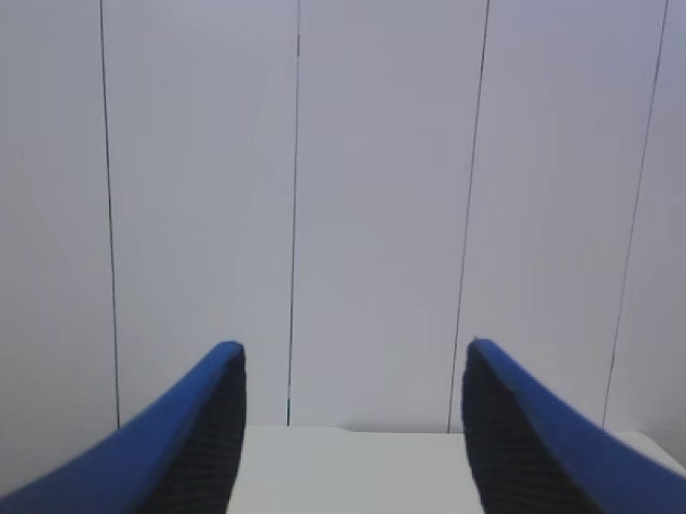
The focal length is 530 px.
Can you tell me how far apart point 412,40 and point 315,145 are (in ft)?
1.009

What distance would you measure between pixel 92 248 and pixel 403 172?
0.725m

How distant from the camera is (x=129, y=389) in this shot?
51.13 inches

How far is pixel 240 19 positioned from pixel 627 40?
850 millimetres

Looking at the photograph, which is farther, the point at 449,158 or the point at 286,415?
the point at 286,415

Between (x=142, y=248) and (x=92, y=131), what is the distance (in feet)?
0.897

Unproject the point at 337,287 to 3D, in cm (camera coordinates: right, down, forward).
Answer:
(-1.3, 7.4, 127.6)

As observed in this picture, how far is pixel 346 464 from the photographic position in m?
1.217

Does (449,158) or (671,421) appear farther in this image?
(671,421)

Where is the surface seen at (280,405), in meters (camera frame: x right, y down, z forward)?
(-0.156, 0.369, 1.341)

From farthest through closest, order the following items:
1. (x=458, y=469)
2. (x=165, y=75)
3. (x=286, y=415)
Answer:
1. (x=286, y=415)
2. (x=458, y=469)
3. (x=165, y=75)

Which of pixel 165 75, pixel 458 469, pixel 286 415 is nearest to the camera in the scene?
pixel 165 75

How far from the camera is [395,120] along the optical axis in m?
1.186

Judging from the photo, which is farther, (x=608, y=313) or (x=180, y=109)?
(x=608, y=313)

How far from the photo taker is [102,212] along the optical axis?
118.6cm

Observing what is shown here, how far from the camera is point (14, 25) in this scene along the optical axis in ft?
3.546

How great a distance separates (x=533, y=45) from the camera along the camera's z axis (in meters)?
1.166

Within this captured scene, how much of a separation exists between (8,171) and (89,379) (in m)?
0.509

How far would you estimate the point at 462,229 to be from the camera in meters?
1.273

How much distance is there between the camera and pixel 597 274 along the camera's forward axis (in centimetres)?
130.7

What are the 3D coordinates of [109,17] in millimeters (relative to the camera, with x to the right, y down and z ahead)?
(-482, -495, 1093)

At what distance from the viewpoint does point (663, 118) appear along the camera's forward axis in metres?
1.221

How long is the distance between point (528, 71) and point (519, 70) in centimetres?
2.2
